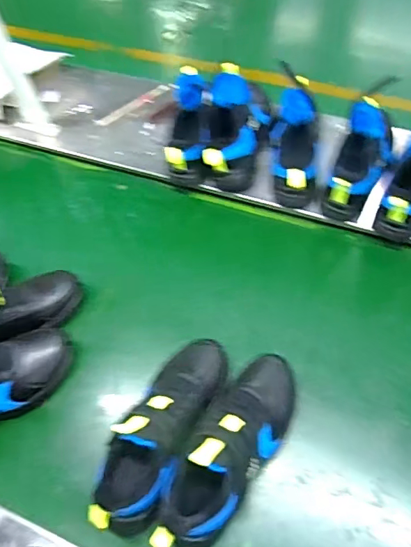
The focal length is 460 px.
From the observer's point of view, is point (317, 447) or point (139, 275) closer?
point (317, 447)

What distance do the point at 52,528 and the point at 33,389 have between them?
182mm

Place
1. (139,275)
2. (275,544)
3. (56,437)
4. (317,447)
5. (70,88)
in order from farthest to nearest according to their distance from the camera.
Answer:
(70,88) → (139,275) → (56,437) → (317,447) → (275,544)

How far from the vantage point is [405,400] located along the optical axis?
641mm

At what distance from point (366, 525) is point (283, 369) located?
21.1cm

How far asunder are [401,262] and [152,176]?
480 mm

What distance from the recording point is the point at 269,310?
73.4cm

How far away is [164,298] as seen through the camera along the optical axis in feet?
2.54

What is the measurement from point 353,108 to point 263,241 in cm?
26.0

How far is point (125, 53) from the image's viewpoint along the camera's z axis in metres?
2.32

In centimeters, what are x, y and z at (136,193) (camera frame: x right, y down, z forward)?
(-13.3, -15.6, 89.7)

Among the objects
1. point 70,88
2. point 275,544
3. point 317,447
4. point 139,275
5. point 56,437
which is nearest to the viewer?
point 275,544

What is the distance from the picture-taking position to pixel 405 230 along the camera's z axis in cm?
73.6

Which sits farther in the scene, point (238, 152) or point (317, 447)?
point (238, 152)

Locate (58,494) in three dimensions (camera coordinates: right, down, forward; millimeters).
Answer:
(-200, 300, 635)

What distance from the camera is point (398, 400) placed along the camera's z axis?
2.113ft

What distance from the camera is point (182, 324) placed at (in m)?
0.76

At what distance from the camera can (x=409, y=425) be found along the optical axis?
0.62 metres

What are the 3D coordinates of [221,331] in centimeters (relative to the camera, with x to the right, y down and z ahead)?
(2.5, 9.3, 74.2)

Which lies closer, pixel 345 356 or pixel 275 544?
pixel 275 544

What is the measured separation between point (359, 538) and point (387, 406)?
17.3 centimetres

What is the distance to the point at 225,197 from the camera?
85.0 centimetres

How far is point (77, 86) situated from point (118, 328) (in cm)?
58.8
